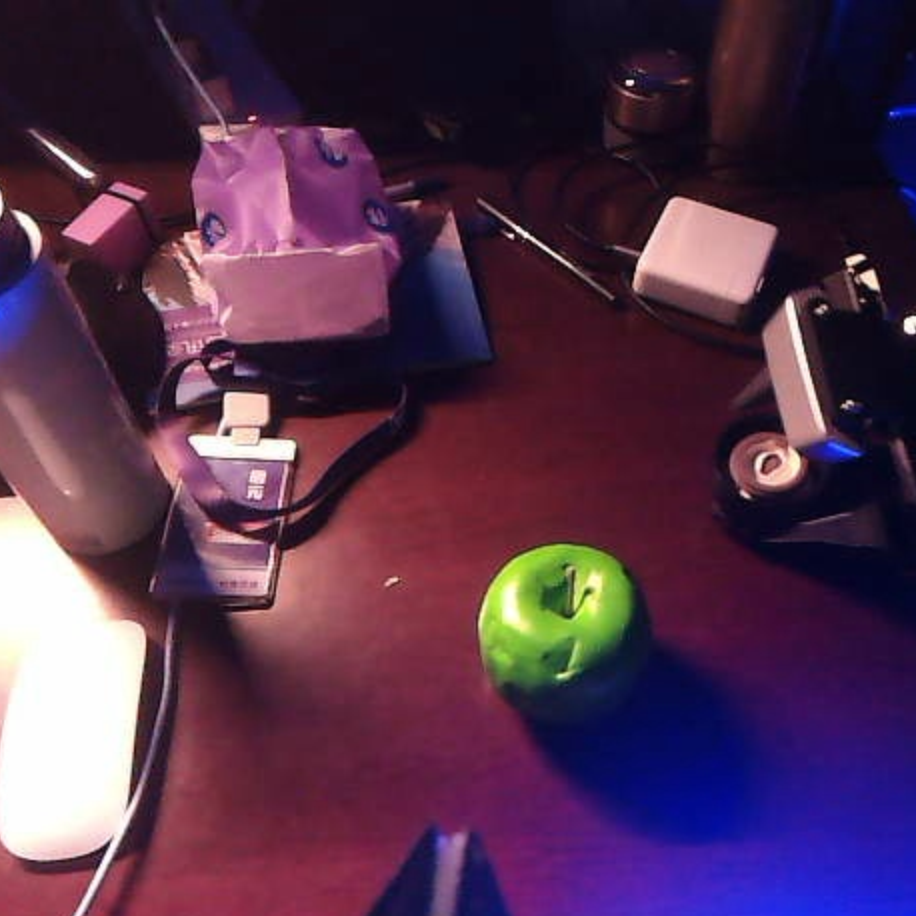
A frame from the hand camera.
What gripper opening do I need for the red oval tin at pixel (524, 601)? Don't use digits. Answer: not in the image
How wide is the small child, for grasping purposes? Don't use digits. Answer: not in the image
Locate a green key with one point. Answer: no green key in view
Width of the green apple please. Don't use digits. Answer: seventy-seven millimetres
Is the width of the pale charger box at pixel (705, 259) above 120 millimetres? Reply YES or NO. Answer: NO
